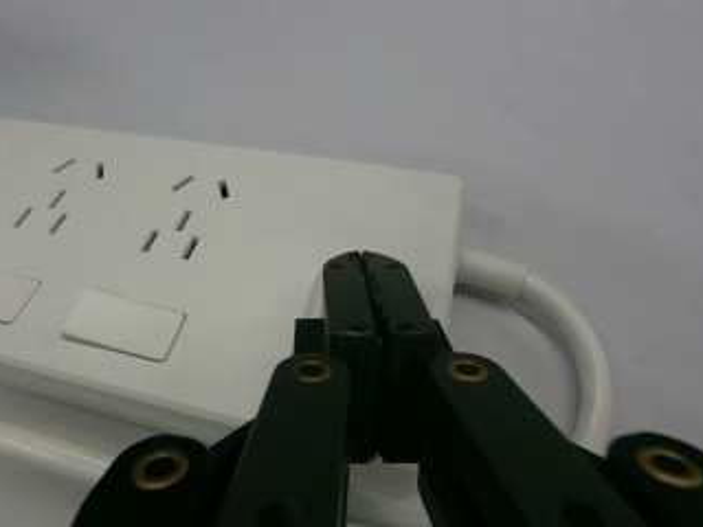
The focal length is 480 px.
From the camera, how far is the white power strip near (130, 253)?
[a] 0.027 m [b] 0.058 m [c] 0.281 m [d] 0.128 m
d
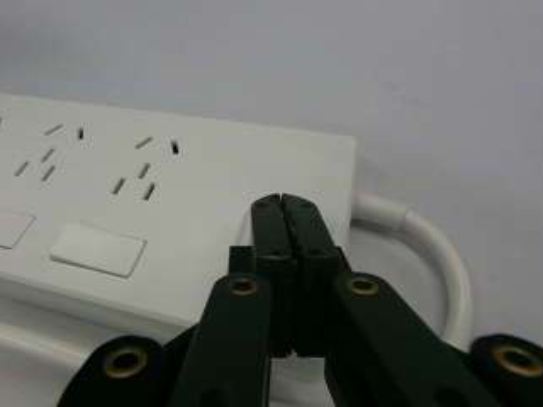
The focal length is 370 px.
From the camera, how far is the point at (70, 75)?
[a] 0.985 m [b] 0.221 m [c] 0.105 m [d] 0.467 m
b
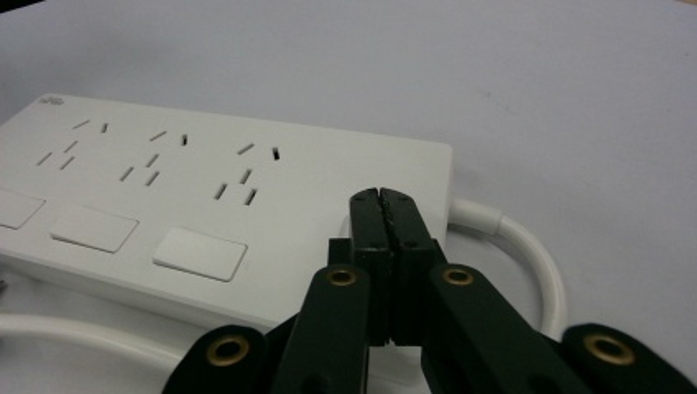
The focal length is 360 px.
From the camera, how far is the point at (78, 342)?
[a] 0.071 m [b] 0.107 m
b
